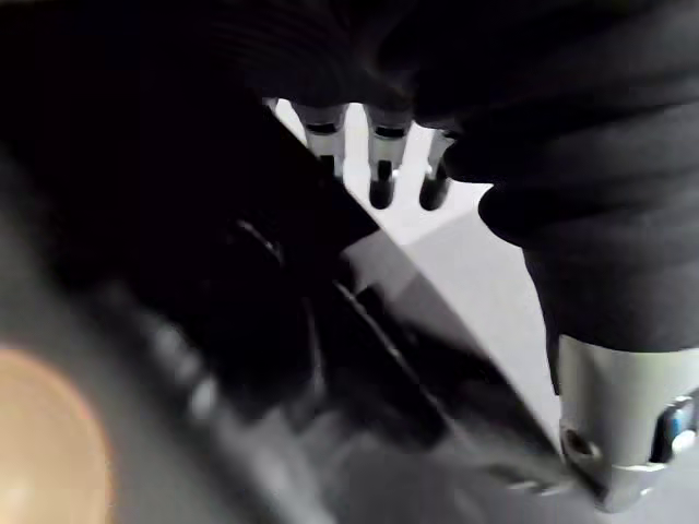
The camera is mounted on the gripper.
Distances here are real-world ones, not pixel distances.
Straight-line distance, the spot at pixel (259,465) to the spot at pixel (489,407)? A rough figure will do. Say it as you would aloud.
Seventy-four millimetres.
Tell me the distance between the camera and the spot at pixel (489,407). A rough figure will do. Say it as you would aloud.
One hundred seven millimetres.
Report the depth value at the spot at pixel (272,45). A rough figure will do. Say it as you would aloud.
Eighty-three millimetres.
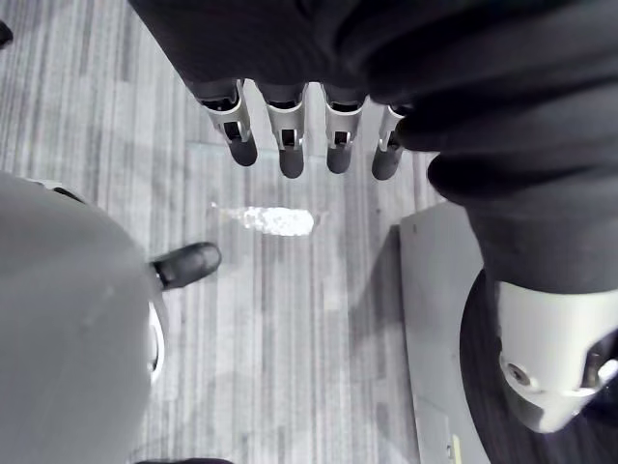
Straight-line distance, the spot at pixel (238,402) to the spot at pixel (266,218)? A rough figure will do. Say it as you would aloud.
Three hundred sixty-nine millimetres.
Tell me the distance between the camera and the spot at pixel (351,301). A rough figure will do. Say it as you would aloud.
Six hundred sixty-three millimetres.
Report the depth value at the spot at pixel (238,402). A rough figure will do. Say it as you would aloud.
Five hundred sixty-five millimetres.
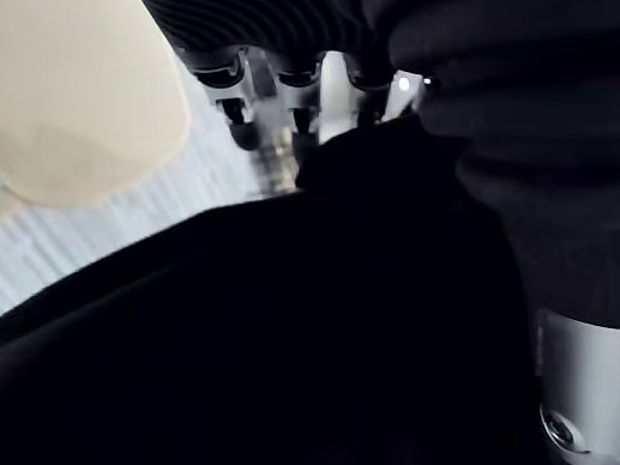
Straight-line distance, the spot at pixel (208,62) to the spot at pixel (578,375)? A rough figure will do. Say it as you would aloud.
One hundred thirty millimetres.
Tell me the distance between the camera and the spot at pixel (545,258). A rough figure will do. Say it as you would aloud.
Sixty-two millimetres.
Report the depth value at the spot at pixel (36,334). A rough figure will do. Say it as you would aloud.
One hundred one millimetres.
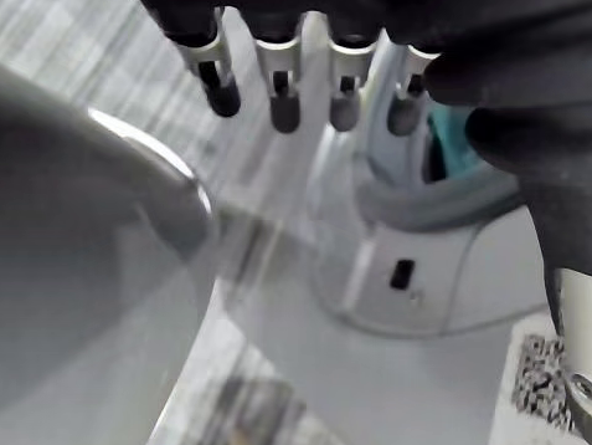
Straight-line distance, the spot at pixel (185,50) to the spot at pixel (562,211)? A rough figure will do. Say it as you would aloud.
One hundred nineteen millimetres.
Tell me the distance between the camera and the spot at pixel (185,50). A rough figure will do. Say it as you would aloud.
One hundred twenty-seven millimetres.
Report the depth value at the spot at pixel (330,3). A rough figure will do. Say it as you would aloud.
Seventy-eight millimetres.
